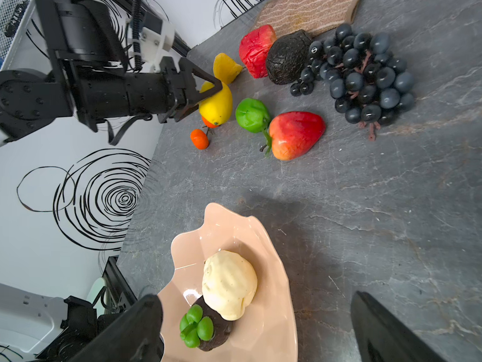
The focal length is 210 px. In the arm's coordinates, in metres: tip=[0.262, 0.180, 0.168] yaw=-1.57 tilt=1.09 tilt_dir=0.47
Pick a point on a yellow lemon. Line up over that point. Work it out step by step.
Yellow lemon: pixel (227, 69)
Spot straight below the gripper: (363, 295)
Error right in the picture ≈ -0.173 m
Error up in the picture ≈ 0.398 m
Picture right, in the arm's axes = (cos(yaw), sin(yaw)) = (cos(-1.57), sin(-1.57)) = (0.001, -1.000)
Picture up, in the arm's axes = (-sin(yaw), cos(yaw)) = (1.000, 0.001)
Move = error right · picture right + error up · picture up = -0.173 · (0.001, -1.000) + 0.398 · (1.000, 0.001) = (0.398, 0.173) m
New position = tip + move = (0.262, 0.180) + (0.398, 0.173) = (0.660, 0.353) m
Distance to move = √(0.398² + 0.173²) = 0.434 m
Lined up to begin with (within 0.02 m)? 0.434 ≥ 0.02, so no
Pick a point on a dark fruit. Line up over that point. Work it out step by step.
Dark fruit: pixel (385, 77)
Spot straight below the gripper: (363, 295)
Error right in the picture ≈ 0.073 m
Error up in the picture ≈ 0.179 m
Picture right, in the arm's axes = (cos(yaw), sin(yaw)) = (cos(-1.57), sin(-1.57)) = (0.001, -1.000)
Picture up, in the arm's axes = (-sin(yaw), cos(yaw)) = (1.000, 0.001)
Move = error right · picture right + error up · picture up = 0.073 · (0.001, -1.000) + 0.179 · (1.000, 0.001) = (0.179, -0.073) m
New position = tip + move = (0.262, 0.180) + (0.179, -0.073) = (0.441, 0.107) m
Distance to move = √(0.179² + (-0.073)²) = 0.193 m
Lined up to begin with (within 0.02 m)? 0.193 ≥ 0.02, so no
